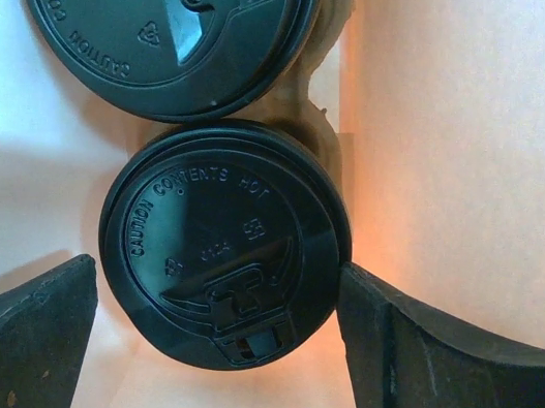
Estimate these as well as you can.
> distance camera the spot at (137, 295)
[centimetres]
In camera coordinates, the spot at (137, 295) has a depth of 14.5 cm.
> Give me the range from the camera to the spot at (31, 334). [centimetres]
The spot at (31, 334) is at a depth of 9.7 cm.
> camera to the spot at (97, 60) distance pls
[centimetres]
The spot at (97, 60) lies at roughly 12.8 cm from the camera.
